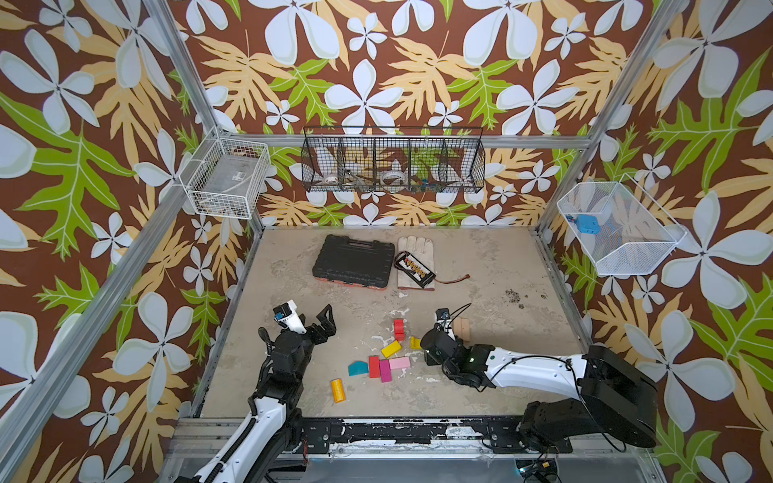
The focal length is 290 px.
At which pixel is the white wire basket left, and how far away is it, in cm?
(227, 182), 86.4 cm
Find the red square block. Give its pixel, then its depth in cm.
(374, 367), 86.3 cm
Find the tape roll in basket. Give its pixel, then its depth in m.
(391, 177), 1.001 m
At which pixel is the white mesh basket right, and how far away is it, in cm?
(624, 232), 82.9 cm
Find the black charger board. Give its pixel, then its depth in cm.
(406, 262), 106.8 cm
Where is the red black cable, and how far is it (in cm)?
(468, 276), 106.7 cm
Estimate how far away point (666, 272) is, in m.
0.700
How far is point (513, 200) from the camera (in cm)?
115.7
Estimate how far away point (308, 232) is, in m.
1.247
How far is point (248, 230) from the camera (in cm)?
119.0
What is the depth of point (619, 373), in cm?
45.2
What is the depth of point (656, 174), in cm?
72.6
